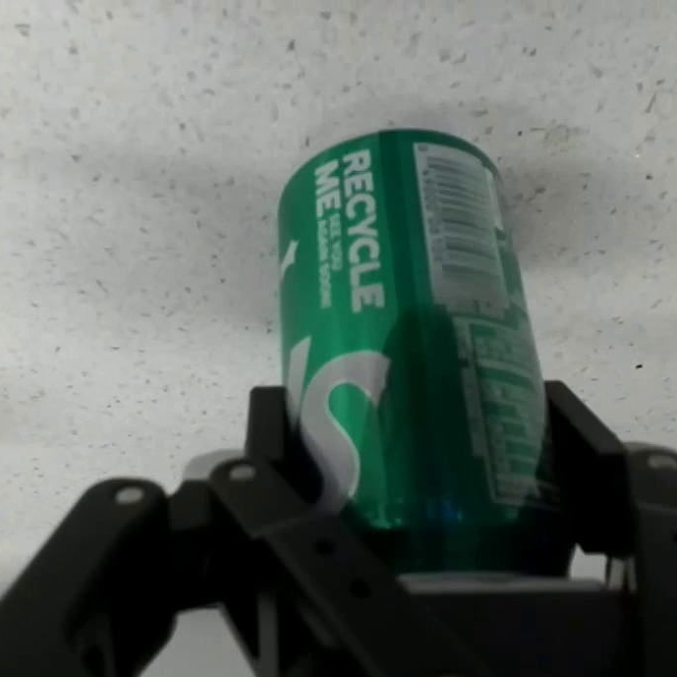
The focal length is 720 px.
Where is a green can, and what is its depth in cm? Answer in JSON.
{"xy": [413, 286], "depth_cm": 14.6}
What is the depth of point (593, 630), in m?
0.09
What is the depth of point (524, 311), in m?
0.15
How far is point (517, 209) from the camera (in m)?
0.22
